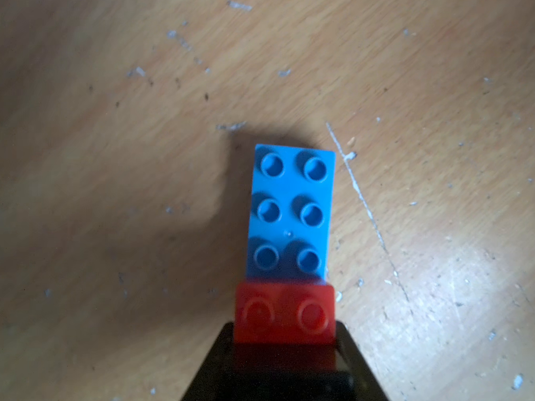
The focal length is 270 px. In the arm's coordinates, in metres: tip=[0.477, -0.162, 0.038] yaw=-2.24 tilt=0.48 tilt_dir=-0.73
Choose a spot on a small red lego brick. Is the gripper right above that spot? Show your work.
Small red lego brick: pixel (283, 313)
Going straight down, the gripper lands at: (278, 333)
Offset right in the picture ≈ 0.002 m
Offset up in the picture ≈ 0.012 m
Picture right, in the arm's axes = (cos(yaw), sin(yaw)) = (cos(-2.24), sin(-2.24)) = (-0.620, -0.784)
Picture up, in the arm's axes = (-sin(yaw), cos(yaw)) = (0.784, -0.620)
Move = offset right × picture right + offset up × picture up = 0.002 × (-0.620, -0.784) + 0.012 × (0.784, -0.620) = (0.008, -0.009) m
New position = tip + move = (0.477, -0.162) + (0.008, -0.009) = (0.485, -0.171) m
Distance to move = √(0.008² + (-0.009)²) = 0.012 m
Lined up (within 0.02 m)? 0.012 < 0.02, so yes
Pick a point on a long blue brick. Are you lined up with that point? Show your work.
Long blue brick: pixel (294, 173)
Going straight down, the gripper lands at: (278, 333)
Offset right in the picture ≈ 0.007 m
Offset up in the picture ≈ 0.054 m
Picture right, in the arm's axes = (cos(yaw), sin(yaw)) = (cos(-2.24), sin(-2.24)) = (-0.620, -0.784)
Picture up, in the arm's axes = (-sin(yaw), cos(yaw)) = (0.784, -0.620)
Move = offset right × picture right + offset up × picture up = 0.007 × (-0.620, -0.784) + 0.054 × (0.784, -0.620) = (0.038, -0.039) m
New position = tip + move = (0.477, -0.162) + (0.038, -0.039) = (0.515, -0.201) m
Distance to move = √(0.038² + (-0.039)²) = 0.054 m
Lined up (within 0.02 m)? 0.054 ≥ 0.02, so no
